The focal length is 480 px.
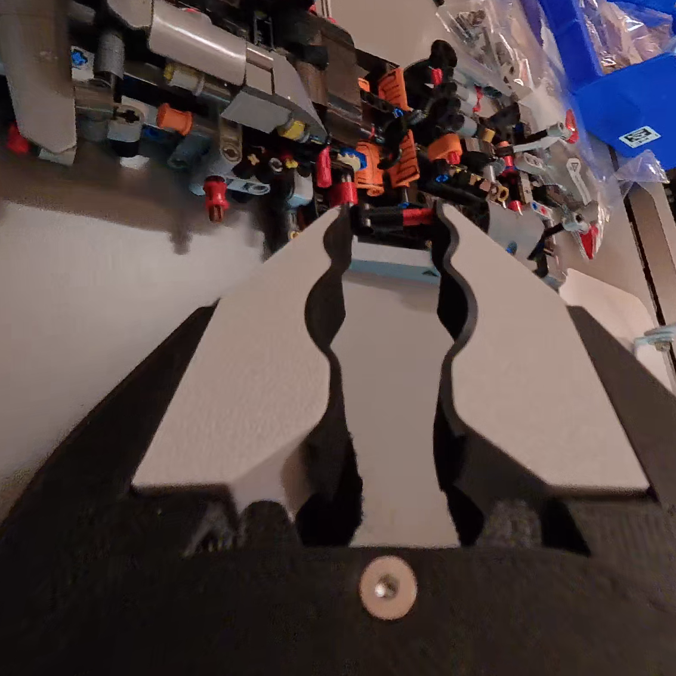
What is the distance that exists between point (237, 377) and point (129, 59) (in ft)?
0.41

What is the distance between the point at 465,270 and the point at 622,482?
0.05m

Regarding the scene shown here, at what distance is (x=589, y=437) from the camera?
2.71 inches

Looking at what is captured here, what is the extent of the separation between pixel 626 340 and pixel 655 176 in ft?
0.57

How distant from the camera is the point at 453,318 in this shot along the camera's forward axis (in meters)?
0.10

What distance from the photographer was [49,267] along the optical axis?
13.8 cm

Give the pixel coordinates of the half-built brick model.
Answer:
[130, 30]

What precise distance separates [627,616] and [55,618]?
59 mm

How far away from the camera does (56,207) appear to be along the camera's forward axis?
0.464 feet

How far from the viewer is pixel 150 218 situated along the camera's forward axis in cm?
15.7

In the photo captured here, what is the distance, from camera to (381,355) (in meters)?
0.20

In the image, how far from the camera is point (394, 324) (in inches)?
8.40

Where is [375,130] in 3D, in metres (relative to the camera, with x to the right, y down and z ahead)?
(0.016, -0.083, 0.176)

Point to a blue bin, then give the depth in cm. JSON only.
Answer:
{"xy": [645, 110], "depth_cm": 39.6}

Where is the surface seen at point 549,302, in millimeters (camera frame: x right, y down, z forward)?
(42, -8, 91)

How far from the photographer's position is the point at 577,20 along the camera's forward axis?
35.1cm
